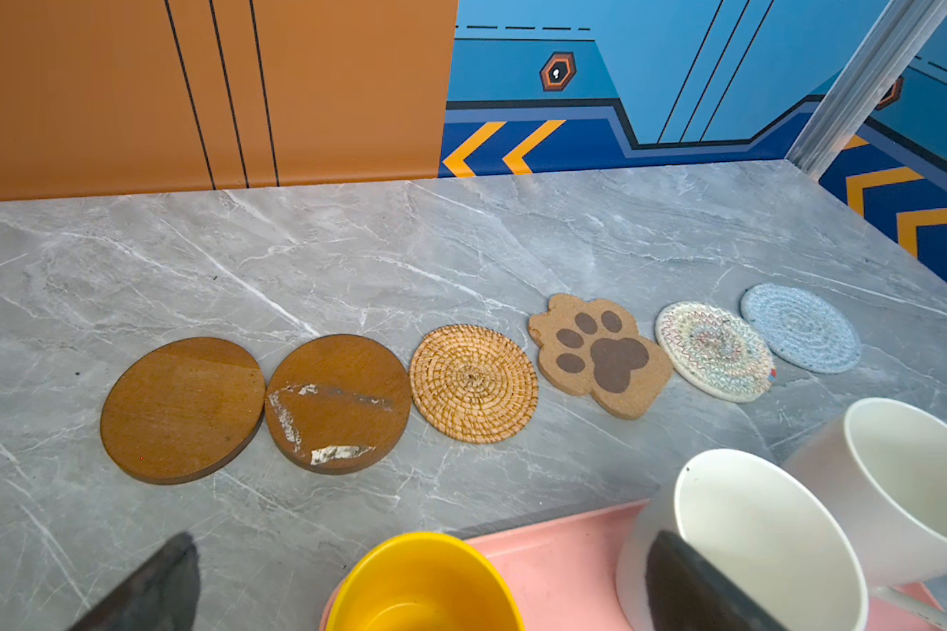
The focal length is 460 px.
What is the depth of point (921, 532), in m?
0.226
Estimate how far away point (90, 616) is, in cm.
7.2
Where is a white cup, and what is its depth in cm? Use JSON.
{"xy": [882, 440], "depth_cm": 28.2}
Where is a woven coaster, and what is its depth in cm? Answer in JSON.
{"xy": [804, 329], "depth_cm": 45.1}
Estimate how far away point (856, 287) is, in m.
0.511
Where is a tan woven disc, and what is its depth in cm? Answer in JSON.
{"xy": [470, 372], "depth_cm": 38.4}
